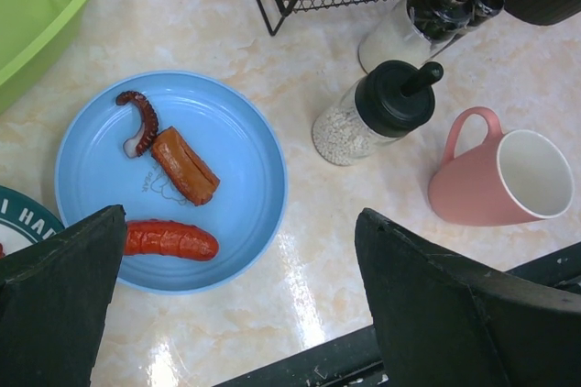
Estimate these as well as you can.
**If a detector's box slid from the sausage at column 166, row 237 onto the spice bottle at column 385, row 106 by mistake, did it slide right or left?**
Right

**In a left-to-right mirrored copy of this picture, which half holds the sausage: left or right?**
Right

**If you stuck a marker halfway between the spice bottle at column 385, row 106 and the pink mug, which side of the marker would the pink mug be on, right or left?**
Right

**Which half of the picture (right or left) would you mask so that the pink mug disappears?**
Right

